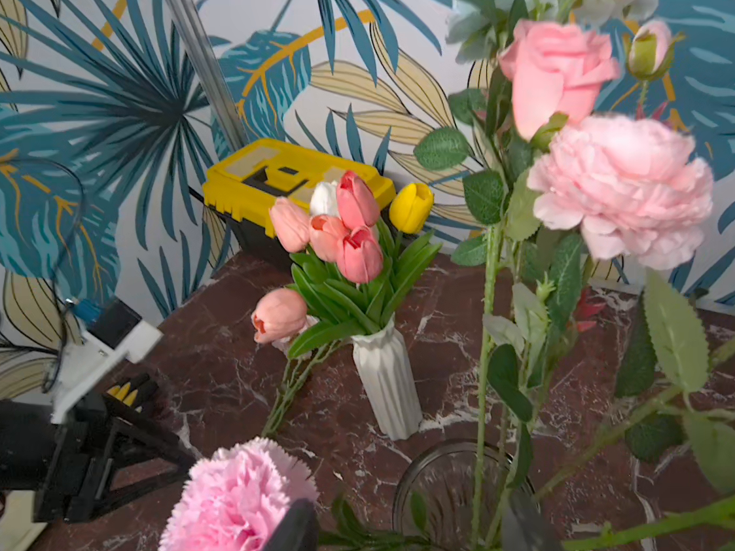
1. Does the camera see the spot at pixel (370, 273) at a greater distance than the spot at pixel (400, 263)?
No
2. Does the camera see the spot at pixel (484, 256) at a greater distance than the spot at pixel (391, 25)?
No
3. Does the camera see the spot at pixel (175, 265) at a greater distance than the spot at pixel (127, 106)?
Yes
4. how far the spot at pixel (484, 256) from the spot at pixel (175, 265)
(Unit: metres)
Approximately 0.795 m
